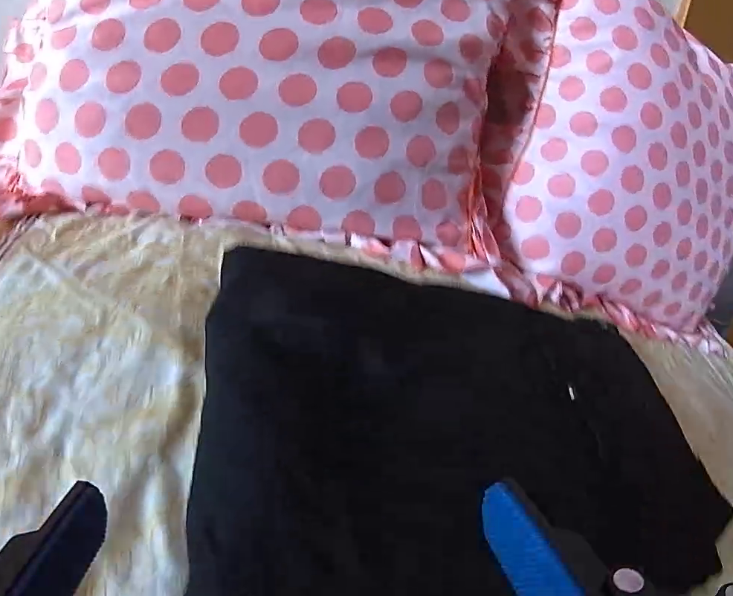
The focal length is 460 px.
Input: Measure how far the black folded pants seen at (418,469) and pixel (493,190) are from each other. Use a full sentence.
Output: Pixel (493,190) lies at a distance from the black folded pants seen at (418,469) of about 35.4 cm.
Input: Measure how far pixel (407,466) and pixel (499,428) are from each other. Use a full sentence.
Output: Pixel (499,428) lies at a distance from pixel (407,466) of about 6.5 cm.
Input: Measure how far pixel (479,594) and pixel (584,590) are from each other. Use a full sentence.
Output: Pixel (584,590) lies at a distance from pixel (479,594) of about 11.7 cm.
Input: Measure how far pixel (519,220) and pixel (270,139) are from each other. Use a full sentence.
Output: Pixel (270,139) lies at a distance from pixel (519,220) of about 26.4 cm.
Input: Which of the two, pixel (584,590) or the black folded pants seen at (418,469), is further from the camera? Use a full sentence.
Output: Of pixel (584,590) and the black folded pants seen at (418,469), the more distant from the viewpoint is the black folded pants seen at (418,469).
Input: What is the depth value of pixel (270,139)? Use a full sentence.
Output: In camera coordinates, pixel (270,139) has a depth of 33.9 cm.
